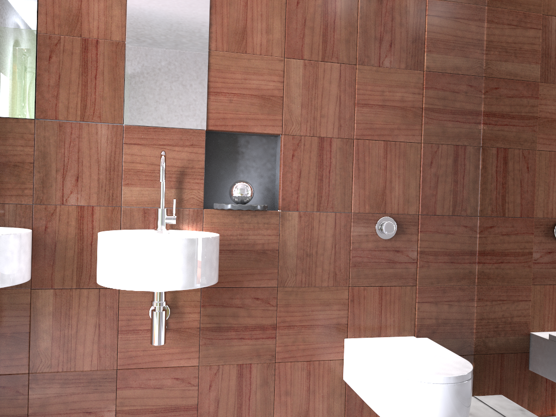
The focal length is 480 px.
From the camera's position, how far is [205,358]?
195 cm

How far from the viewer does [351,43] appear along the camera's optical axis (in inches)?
81.1

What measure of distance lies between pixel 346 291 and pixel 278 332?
34 cm

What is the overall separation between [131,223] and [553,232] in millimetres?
1586

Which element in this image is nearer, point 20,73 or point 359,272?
point 20,73

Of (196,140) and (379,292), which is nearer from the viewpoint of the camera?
(196,140)

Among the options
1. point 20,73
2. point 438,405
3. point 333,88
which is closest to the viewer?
point 438,405

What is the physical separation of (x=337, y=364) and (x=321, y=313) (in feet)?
0.77

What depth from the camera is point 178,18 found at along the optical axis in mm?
1896

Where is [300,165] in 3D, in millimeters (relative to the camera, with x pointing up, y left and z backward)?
(179, -95, -2021)

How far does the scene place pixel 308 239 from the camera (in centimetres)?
203

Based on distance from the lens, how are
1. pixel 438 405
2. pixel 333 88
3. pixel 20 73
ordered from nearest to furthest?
pixel 438 405 < pixel 20 73 < pixel 333 88

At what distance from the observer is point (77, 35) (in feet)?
5.98

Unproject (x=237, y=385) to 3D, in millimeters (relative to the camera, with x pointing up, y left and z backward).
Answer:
(-727, 169, -1981)

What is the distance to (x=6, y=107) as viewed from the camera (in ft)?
5.80

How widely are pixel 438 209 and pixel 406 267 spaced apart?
0.98ft

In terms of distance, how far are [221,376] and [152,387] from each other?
10.8 inches

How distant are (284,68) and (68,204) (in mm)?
1017

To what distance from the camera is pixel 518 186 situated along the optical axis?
6.40ft

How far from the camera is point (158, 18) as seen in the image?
74.0 inches

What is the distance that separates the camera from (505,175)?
2.03 metres

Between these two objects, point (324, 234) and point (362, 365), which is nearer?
point (362, 365)

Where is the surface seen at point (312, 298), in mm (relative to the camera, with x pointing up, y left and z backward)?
(-381, -146, -2044)
